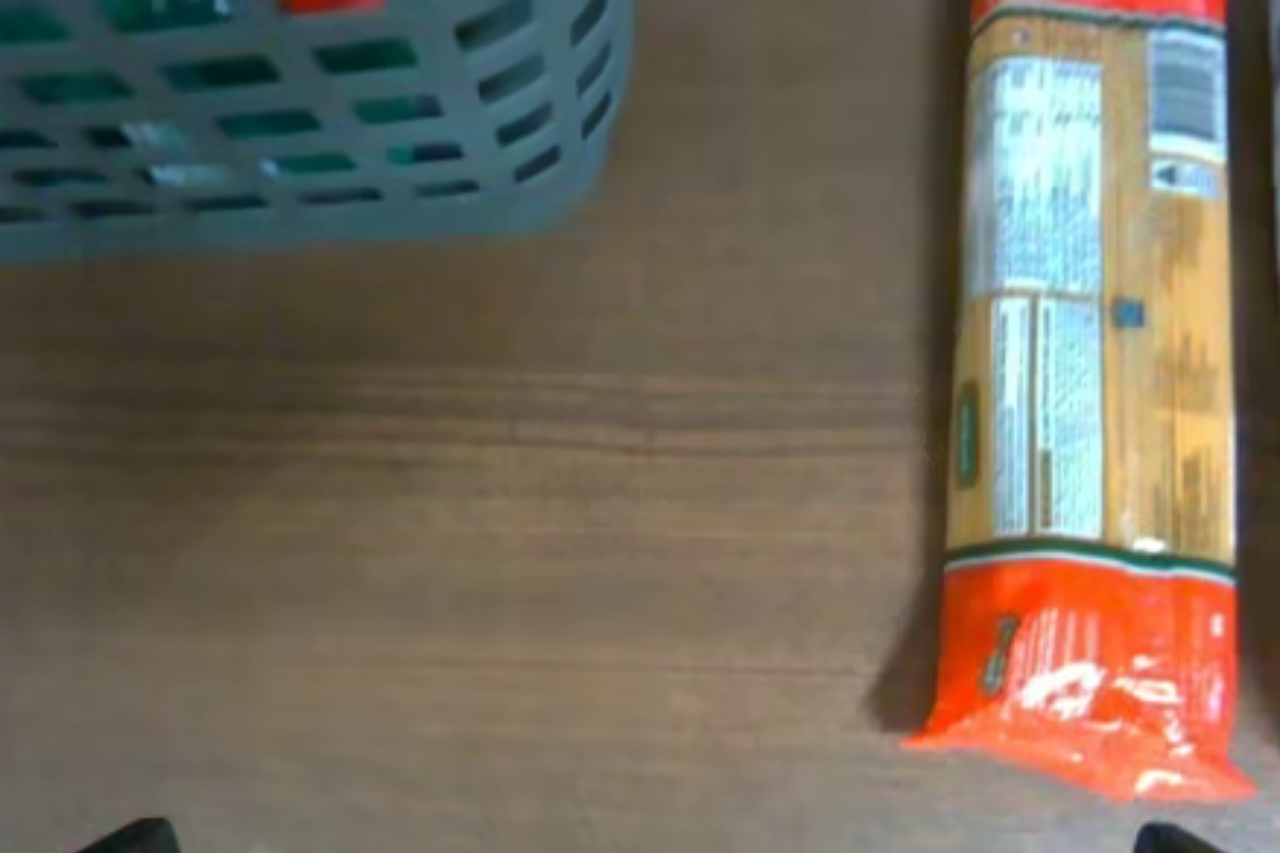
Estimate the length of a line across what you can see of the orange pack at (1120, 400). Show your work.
True size ≈ 8.1 cm
Edges: (957, 400), (1231, 400)
Apparent size = 1231 - 957 = 274 px
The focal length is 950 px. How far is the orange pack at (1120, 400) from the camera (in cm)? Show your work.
Distance from the camera = focal length * true size / apparent size = 950 * 8.1 / 274 = 28.1 cm
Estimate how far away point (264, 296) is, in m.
0.346
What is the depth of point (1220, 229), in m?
0.297
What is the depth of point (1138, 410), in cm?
28.0
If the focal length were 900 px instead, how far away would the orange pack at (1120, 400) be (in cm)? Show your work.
Distance from the camera = focal length * true size / apparent size = 900 * 8.1 / 274 = 26.6 cm
